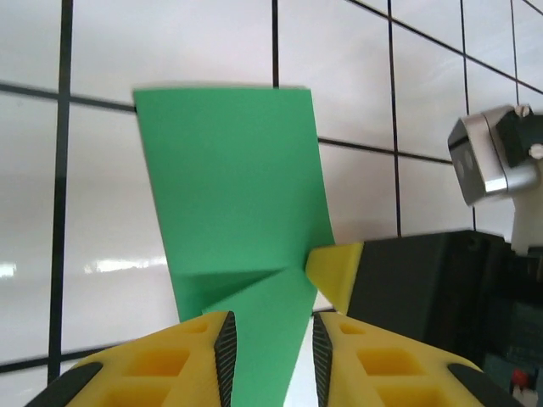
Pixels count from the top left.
Distance from the claw tips to the green paper located at (272, 309) is estimated at 82mm.
